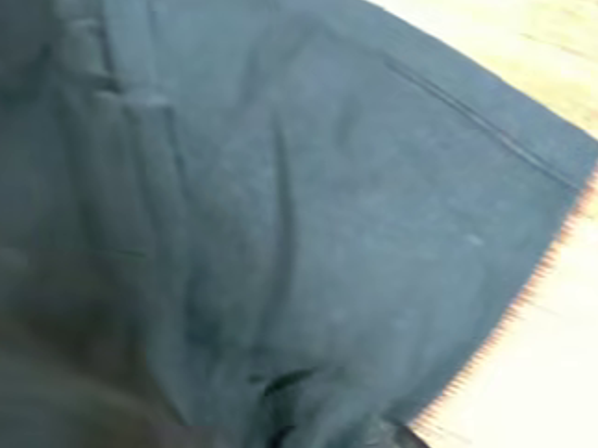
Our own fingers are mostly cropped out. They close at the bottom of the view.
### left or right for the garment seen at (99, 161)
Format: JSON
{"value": "left"}

